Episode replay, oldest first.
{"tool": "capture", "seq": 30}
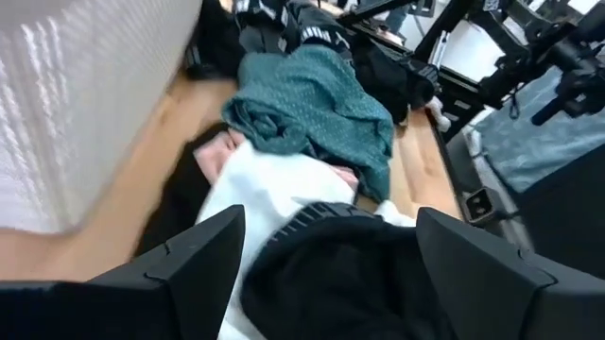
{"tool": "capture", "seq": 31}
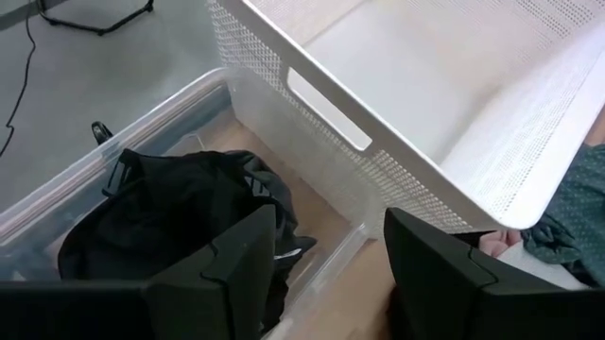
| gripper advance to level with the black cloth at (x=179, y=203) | 3.3 inches |
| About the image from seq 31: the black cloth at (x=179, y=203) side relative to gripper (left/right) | left |
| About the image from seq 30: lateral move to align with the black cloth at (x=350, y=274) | right by 1.3 inches |
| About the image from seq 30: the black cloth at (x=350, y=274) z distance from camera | 11.4 inches |
